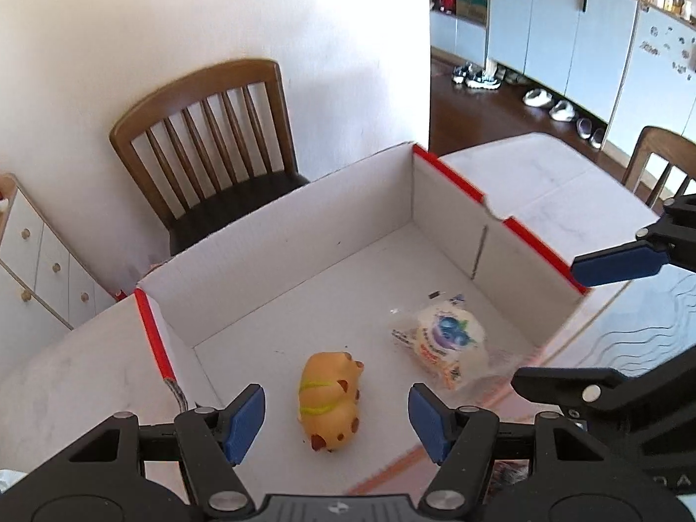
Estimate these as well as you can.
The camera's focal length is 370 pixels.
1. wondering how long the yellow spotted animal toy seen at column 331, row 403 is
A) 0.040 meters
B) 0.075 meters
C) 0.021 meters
B
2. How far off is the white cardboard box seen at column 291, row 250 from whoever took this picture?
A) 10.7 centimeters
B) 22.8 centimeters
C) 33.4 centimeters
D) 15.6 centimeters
C
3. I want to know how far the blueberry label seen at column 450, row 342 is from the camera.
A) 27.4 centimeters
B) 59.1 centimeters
A
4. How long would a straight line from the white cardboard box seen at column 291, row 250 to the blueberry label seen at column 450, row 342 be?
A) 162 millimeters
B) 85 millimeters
A
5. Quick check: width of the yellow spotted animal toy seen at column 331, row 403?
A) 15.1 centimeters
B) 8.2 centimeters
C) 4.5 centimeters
C
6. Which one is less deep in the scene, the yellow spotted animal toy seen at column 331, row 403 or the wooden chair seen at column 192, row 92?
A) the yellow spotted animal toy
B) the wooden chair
A
